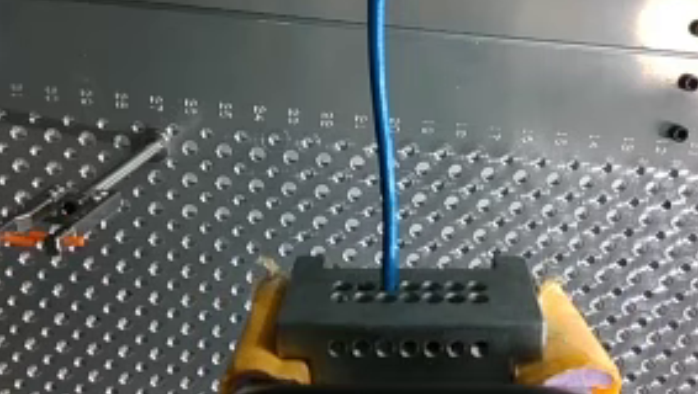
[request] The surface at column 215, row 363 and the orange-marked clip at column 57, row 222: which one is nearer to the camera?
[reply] orange-marked clip at column 57, row 222
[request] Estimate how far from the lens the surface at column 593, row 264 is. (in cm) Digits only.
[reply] 46
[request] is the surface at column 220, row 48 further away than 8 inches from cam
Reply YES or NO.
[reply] YES
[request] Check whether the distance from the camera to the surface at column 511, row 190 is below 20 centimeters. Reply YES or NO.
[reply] NO
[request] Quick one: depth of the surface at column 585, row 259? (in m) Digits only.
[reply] 0.46
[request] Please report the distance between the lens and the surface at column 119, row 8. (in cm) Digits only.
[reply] 43
